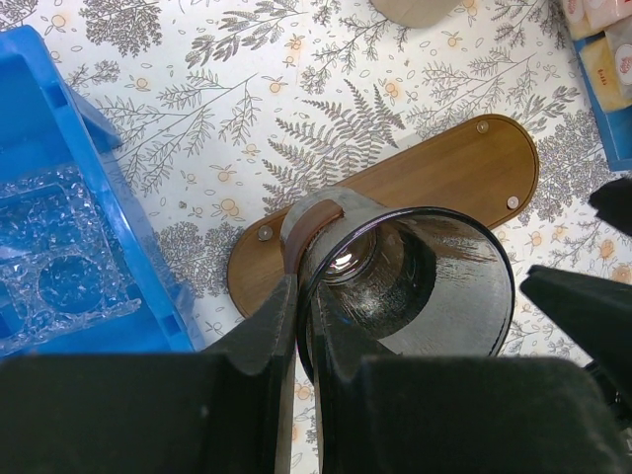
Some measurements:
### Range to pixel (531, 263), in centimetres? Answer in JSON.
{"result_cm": 40.1}

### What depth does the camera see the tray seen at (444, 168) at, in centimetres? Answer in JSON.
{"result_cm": 34.1}

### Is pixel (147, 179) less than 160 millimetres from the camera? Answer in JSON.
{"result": false}

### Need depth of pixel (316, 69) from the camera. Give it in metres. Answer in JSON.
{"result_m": 0.337}

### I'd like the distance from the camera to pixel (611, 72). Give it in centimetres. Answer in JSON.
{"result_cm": 35.9}

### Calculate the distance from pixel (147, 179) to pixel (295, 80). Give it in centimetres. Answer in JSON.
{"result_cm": 15.0}

